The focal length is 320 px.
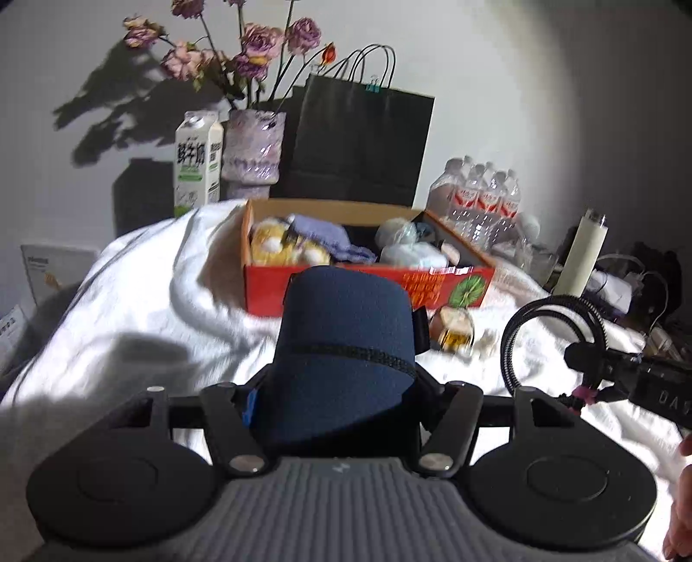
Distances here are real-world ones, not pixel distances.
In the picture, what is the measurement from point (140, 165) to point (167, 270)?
482mm

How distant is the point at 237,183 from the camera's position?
0.581 metres

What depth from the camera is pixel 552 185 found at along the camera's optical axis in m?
0.703

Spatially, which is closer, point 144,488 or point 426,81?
point 144,488

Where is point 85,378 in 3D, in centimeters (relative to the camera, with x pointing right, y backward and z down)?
(-23.4, -21.7, 8.1)

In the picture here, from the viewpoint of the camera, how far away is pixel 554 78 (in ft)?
1.837

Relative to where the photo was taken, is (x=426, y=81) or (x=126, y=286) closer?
(x=126, y=286)

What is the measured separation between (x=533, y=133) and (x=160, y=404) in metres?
0.880

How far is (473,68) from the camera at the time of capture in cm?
56.7

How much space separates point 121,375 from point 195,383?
78mm

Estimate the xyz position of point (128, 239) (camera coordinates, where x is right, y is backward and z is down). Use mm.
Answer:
(-327, -410, -76)

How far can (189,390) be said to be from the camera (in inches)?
9.12

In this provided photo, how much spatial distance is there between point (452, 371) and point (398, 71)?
616 millimetres

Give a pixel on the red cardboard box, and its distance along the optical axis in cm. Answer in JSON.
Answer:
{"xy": [424, 287], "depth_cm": 38.3}

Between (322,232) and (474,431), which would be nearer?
(474,431)

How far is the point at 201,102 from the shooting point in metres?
0.592

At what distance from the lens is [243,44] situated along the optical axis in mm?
385

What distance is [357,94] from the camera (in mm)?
532

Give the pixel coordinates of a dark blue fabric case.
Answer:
(346, 341)
